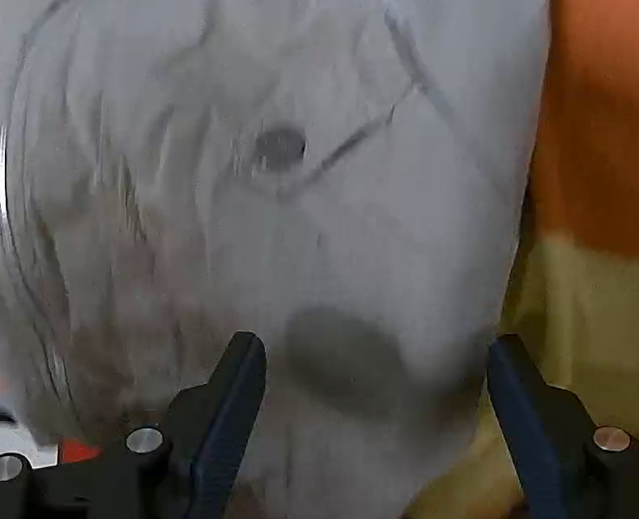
- how far behind point (202, 439), depth-wise, is point (57, 365)? Reply in plain English.
- About 10.4 centimetres.
- Seen from the camera, which is farther off, point (342, 491) or point (567, 95)? Reply in plain English.
- Point (342, 491) is deeper.
- Tell me the distance from the viewpoint to point (306, 115). Reply in plain English.
- 14.5 centimetres or so.
